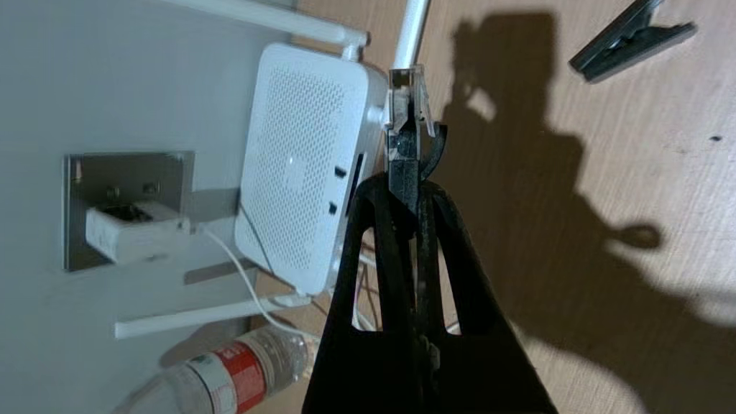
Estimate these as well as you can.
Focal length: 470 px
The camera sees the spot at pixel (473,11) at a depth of 34.4 cm.
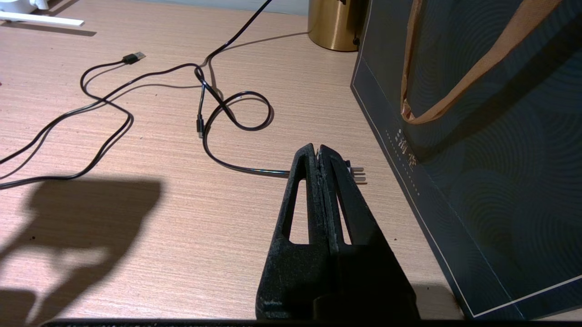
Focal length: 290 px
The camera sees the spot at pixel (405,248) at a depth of 30.0 cm.
